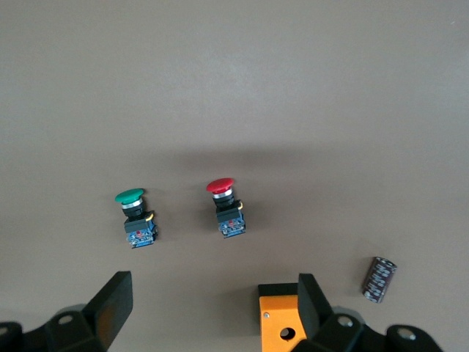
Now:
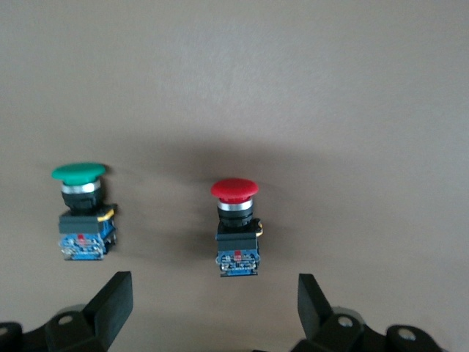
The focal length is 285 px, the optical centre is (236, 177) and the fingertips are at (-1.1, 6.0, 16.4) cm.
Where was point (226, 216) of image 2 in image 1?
[218, 201]
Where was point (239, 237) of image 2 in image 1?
[228, 212]
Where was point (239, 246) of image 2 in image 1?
[230, 217]
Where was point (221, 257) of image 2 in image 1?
[221, 226]
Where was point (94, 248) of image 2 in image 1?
[147, 238]
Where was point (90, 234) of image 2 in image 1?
[143, 229]
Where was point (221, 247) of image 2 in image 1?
[220, 220]
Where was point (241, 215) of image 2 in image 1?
[226, 198]
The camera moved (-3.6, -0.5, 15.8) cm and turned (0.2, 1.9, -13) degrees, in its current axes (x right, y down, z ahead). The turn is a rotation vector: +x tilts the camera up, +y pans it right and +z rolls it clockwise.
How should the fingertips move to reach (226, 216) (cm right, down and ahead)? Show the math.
In image 1: (218, 201)
Lens distortion: small
With the camera's turn undone = (218, 201) rotated by (-0.2, -1.9, 13) degrees = (203, 196)
Parallax in x = 203 - 226 = -23 px
Pixels from centre = 203 - 236 = -33 px
Depth = (focal length * move right - pixels from centre * move ahead) / parallax = (285 * (-3.6) - (-33) * 15.8) / (-23) = (-1026 - (-521.4)) / (-23) = -504.6 / (-23) = 21.9 cm
Right of the camera = (x - centre x) * depth / focal length = (226 - 236) * 21.9 / 285 = -0.8 cm
Down from the camera = (y - centre y) * depth / focal length = (216 - 177) * 21.9 / 285 = 3.0 cm
Offset = (right, down, depth) - fingertips = (-0.8, 3.0, 21.9) - (-1.1, 6.0, 16.4) = (0.3, -3.0, 5.5) cm
Between the fingers? no
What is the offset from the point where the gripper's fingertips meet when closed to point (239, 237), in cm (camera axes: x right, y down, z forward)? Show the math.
In image 1: (228, 212)
Lens distortion: small
With the camera's turn undone = (228, 212) rotated by (-0.2, -1.9, 13) degrees = (211, 209)
Parallax in x = 211 - 239 = -28 px
Pixels from centre = 211 - 236 = -25 px
Depth = (focal length * move right - pixels from centre * move ahead) / parallax = (285 * (-3.6) - (-25) * 15.8) / (-28) = (-1026 - (-395)) / (-28) = -631 / (-28) = 22.5 cm
Right of the camera = (x - centre x) * depth / focal length = (239 - 236) * 22.5 / 285 = 0.2 cm
Down from the camera = (y - centre y) * depth / focal length = (237 - 177) * 22.5 / 285 = 4.7 cm
Offset = (right, down, depth) - fingertips = (0.2, 4.7, 22.5) - (-1.1, 6.0, 16.4) = (1.3, -1.3, 6.1) cm
Between the fingers? no
